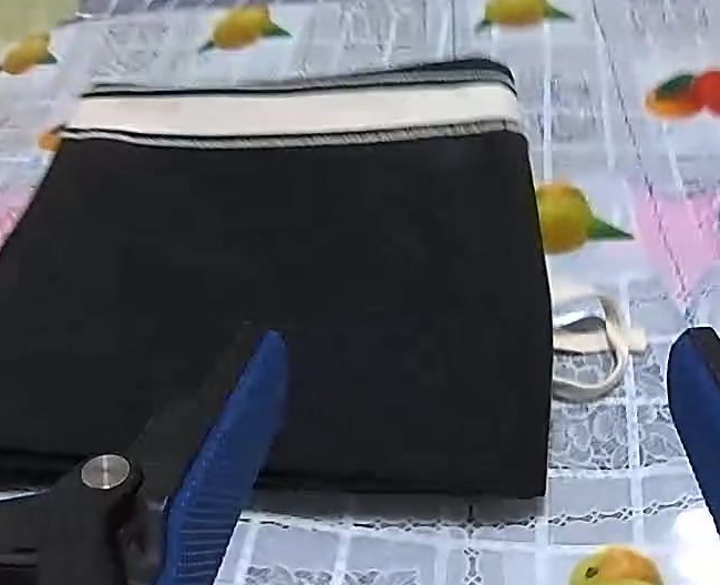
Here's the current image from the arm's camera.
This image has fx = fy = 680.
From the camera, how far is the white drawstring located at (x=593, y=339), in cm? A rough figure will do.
It's roughly 34 centimeters from the lens.

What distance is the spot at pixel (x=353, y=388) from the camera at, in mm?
It's 301 millimeters away.

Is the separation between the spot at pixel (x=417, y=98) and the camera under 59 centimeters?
Yes.

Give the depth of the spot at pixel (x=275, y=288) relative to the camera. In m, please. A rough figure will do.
That's 0.34 meters.

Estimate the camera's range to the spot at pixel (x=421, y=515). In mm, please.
Around 297 millimeters.

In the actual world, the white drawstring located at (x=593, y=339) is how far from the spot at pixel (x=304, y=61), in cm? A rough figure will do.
34 centimeters

